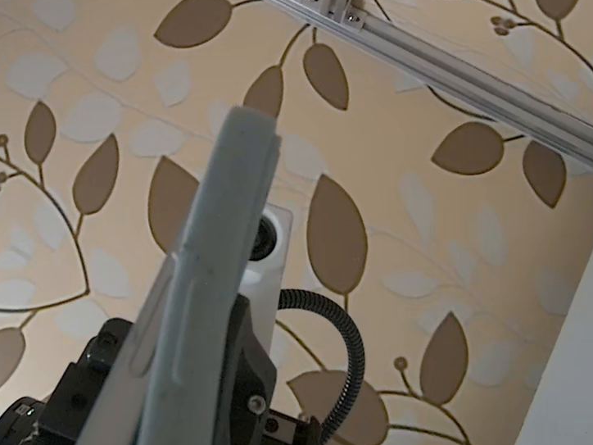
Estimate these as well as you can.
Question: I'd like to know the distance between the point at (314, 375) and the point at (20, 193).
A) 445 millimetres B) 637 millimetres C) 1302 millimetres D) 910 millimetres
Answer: A

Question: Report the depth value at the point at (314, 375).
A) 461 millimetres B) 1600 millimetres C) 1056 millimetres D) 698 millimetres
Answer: D

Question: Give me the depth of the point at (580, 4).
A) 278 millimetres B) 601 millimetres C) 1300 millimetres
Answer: B

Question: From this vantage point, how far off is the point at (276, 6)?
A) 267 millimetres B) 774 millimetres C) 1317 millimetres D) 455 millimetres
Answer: B

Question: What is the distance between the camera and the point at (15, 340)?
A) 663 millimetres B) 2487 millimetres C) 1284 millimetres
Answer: A

